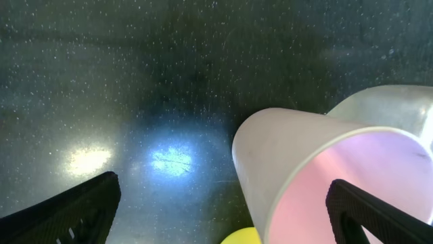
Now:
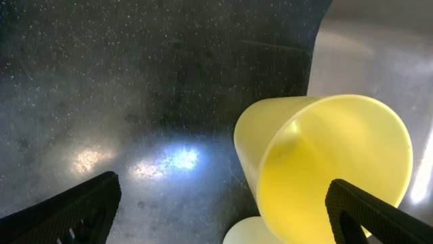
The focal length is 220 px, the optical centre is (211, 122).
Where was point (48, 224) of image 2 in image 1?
on the gripper
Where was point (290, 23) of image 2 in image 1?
hidden
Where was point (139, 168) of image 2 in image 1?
out of view
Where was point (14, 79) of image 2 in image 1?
out of view
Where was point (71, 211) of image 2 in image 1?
on the gripper
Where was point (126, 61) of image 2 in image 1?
hidden
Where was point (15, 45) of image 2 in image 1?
out of view
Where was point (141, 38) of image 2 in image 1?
hidden
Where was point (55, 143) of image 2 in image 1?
out of view
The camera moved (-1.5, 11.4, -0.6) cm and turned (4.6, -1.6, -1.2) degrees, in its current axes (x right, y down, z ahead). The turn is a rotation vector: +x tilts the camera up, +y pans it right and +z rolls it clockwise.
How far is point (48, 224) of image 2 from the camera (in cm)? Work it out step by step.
In image 1: it moves with the camera, so can't triangulate
Depth ≈ 5.9 cm
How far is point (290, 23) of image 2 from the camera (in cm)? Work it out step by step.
In image 1: hidden, so can't triangulate
Depth ≈ 17.6 cm
